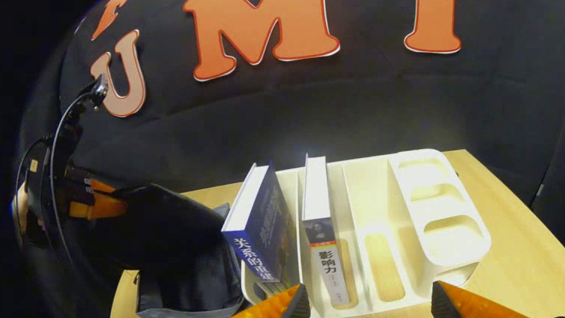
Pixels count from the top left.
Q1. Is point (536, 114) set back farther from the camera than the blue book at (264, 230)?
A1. yep

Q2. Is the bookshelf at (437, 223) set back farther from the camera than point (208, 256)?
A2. nope

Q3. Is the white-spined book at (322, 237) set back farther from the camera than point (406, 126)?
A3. nope

